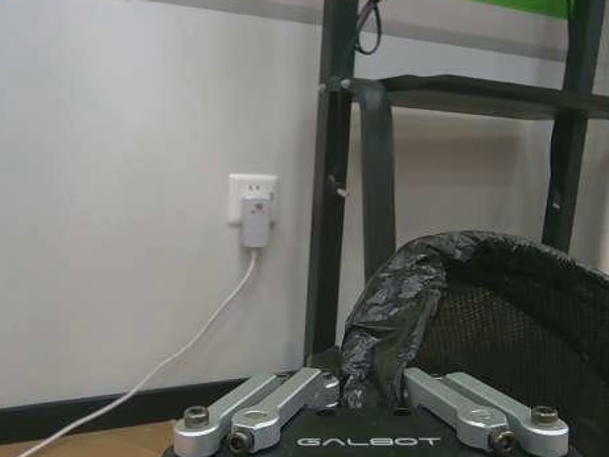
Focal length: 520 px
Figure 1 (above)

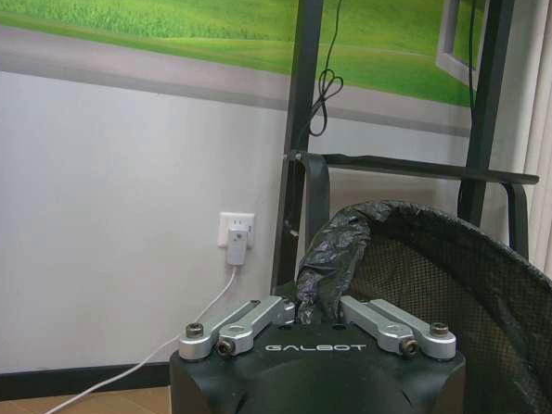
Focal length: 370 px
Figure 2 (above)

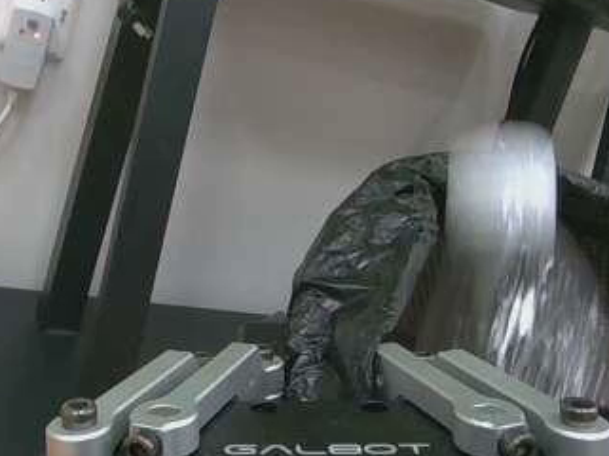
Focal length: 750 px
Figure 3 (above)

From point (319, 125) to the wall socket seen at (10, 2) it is 410 millimeters.
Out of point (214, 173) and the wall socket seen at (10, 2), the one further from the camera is point (214, 173).
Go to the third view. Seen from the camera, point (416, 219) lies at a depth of 233 millimeters.
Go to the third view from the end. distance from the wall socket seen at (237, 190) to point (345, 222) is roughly 216 millimeters
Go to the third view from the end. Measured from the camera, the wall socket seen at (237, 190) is 890 millimeters away.
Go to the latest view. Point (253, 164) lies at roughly 960 millimeters from the camera.
